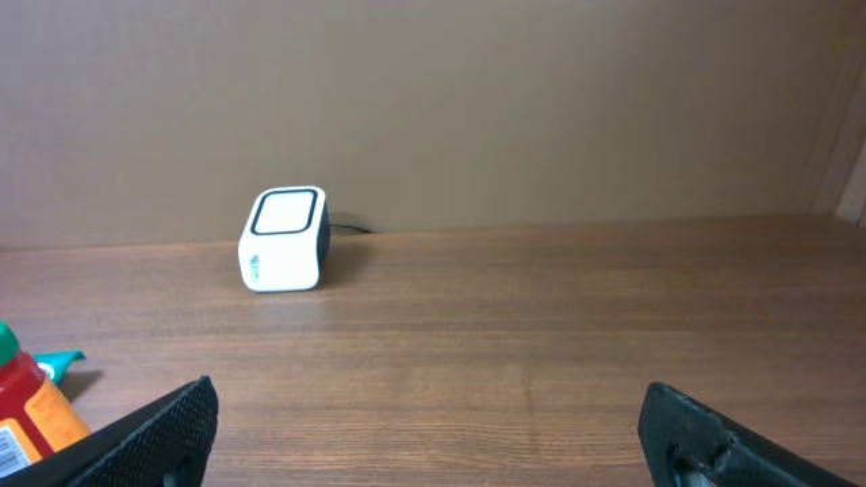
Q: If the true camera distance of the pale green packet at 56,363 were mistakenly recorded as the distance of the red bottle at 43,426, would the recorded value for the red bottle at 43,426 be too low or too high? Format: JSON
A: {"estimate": "too high"}
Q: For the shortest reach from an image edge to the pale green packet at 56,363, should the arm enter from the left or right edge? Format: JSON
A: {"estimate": "left"}
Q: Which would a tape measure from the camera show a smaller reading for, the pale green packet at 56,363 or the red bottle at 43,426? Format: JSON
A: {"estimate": "the red bottle"}
